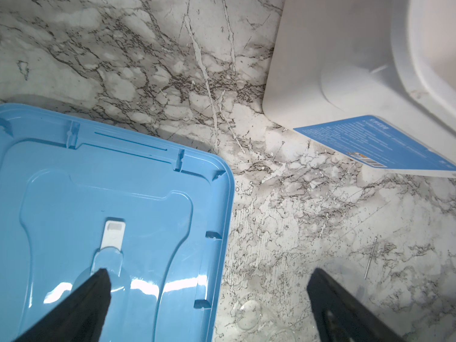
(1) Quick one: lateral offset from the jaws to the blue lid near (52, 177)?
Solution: left 14.2 cm
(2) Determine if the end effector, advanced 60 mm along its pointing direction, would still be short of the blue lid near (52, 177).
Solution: yes
